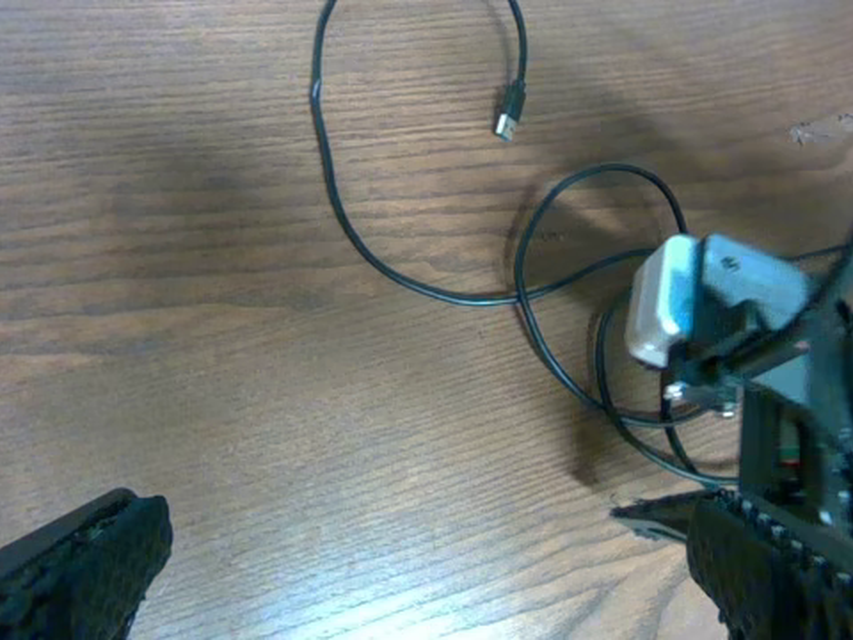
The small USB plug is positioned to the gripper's right.
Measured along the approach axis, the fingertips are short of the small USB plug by 30.7 centimeters.
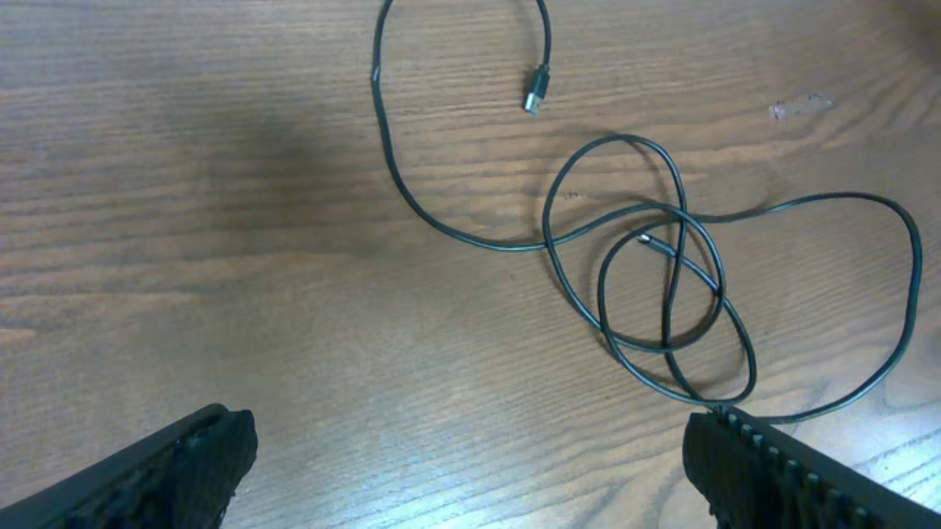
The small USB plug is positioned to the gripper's right.
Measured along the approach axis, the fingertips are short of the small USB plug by 30.6 centimeters.
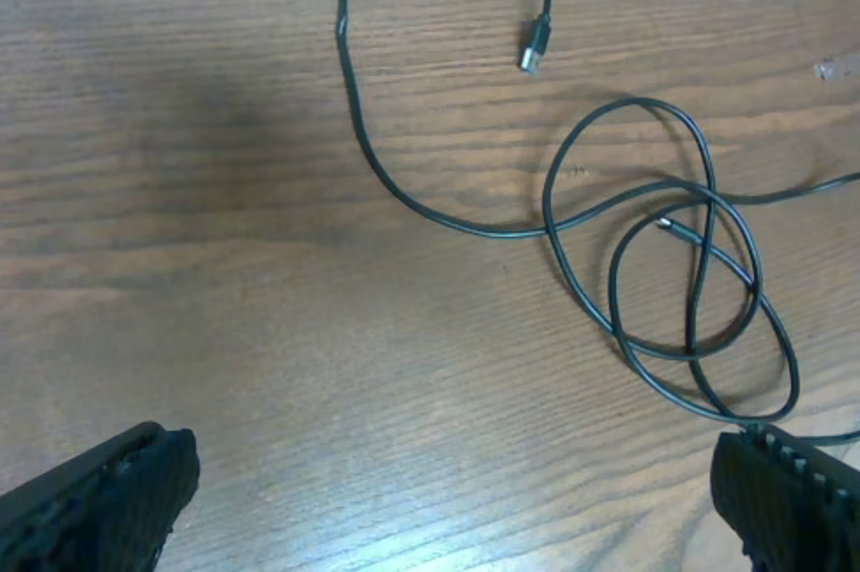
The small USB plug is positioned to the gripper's right.
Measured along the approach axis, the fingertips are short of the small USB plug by 30.6 centimeters.
